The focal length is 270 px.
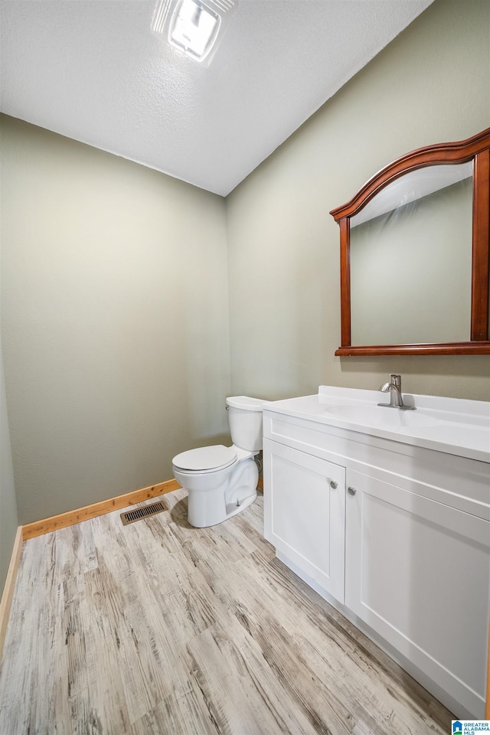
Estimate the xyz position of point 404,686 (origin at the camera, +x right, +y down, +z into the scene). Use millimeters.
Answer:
(540, 1078, 914)

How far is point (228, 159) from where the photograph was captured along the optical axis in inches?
79.3

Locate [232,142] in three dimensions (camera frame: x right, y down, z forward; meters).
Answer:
(-0.09, -1.54, 1.85)

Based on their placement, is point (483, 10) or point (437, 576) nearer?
point (437, 576)

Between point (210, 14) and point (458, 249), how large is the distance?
1.46 meters

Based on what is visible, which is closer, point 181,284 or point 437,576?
point 437,576

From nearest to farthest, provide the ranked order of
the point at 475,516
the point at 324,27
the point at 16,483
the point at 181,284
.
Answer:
the point at 475,516 → the point at 324,27 → the point at 16,483 → the point at 181,284

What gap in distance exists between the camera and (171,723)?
2.75 feet

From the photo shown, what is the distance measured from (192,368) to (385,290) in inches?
62.6

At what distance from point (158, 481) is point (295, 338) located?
1.60m

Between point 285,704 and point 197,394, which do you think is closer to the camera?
point 285,704

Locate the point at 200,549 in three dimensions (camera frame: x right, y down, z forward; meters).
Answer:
(-0.26, 1.07, 1.59)

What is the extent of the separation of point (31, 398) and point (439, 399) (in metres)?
2.25

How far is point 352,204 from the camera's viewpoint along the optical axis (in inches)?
56.6

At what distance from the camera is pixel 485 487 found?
0.70 m

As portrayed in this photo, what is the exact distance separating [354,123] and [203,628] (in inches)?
99.3

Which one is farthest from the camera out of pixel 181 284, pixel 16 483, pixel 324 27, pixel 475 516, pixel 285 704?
pixel 181 284

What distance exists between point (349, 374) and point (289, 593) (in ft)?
3.72

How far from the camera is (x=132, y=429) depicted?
2084mm

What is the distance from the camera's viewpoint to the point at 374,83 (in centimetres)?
134

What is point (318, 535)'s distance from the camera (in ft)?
3.84

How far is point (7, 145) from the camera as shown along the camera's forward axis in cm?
160

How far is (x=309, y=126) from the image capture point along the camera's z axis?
1.67 meters
